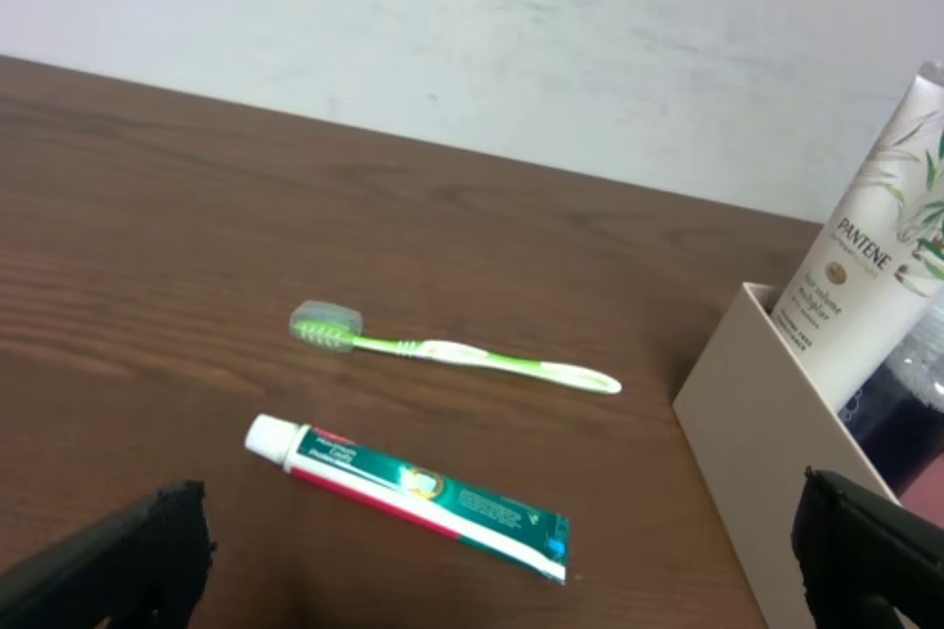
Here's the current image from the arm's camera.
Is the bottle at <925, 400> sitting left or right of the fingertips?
right
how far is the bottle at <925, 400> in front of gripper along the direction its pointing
5 in
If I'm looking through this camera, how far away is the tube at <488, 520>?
10 in
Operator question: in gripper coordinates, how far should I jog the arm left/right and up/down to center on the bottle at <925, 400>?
7 in right and 3 in down
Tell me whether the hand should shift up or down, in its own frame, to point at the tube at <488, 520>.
down
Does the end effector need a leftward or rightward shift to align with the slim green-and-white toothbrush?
left
